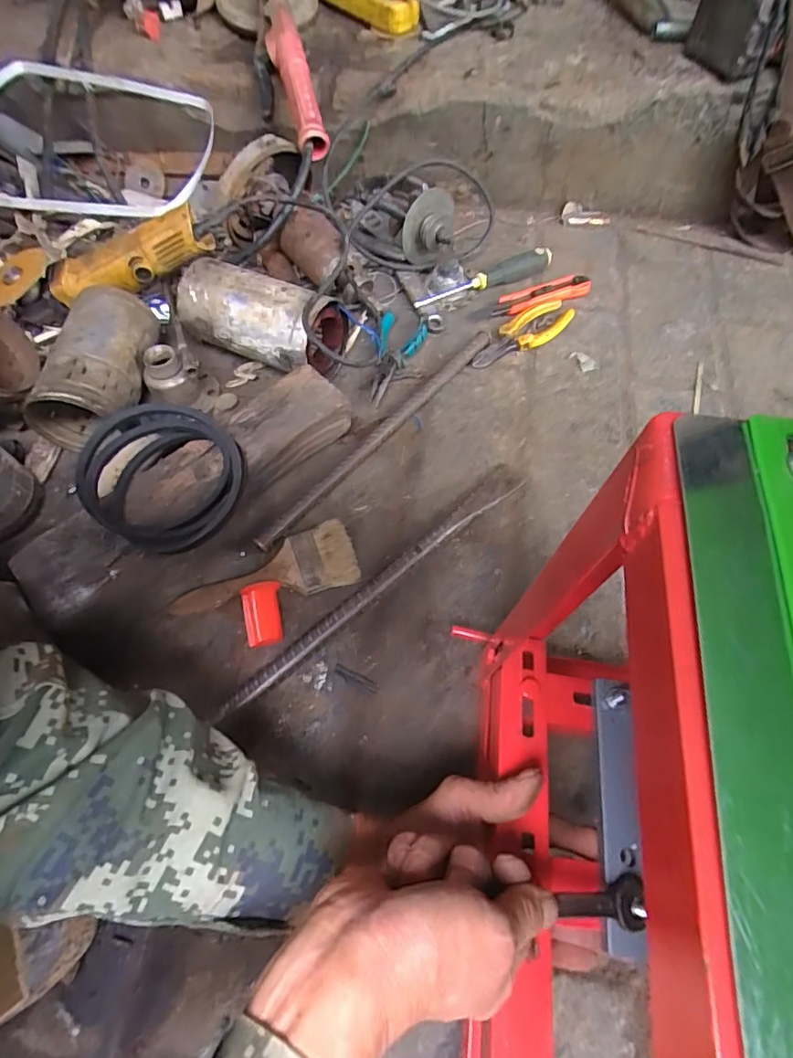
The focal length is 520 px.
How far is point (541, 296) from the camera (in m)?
0.707
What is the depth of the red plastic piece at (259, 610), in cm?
51.4
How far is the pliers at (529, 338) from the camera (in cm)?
68.3
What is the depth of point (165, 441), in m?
0.486
